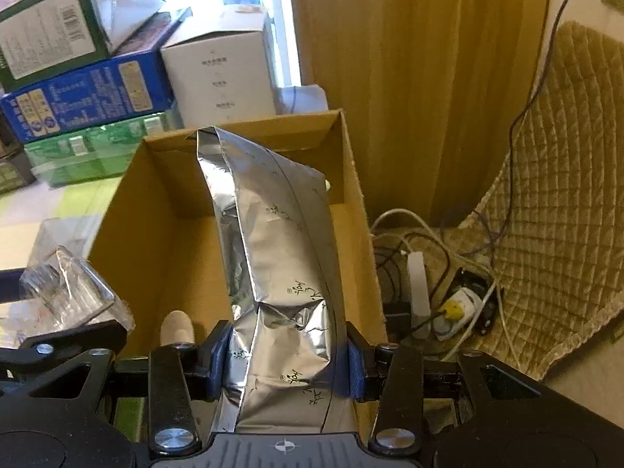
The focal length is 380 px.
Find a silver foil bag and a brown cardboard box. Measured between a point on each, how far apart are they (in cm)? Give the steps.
Silver foil bag: at (286, 380), depth ≈ 9.7 cm
Brown cardboard box: at (157, 252), depth ≈ 38.0 cm
Offset across the image ≈ 13.5 cm
Depth offset = 38.0 − 9.7 = 28.3 cm
Straight-line distance = √(offset across the image² + depth offset²) = √(13.5² + 28.3²) = 31.4 cm
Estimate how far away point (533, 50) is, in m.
0.55
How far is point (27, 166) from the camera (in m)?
0.54
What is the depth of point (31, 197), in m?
0.54
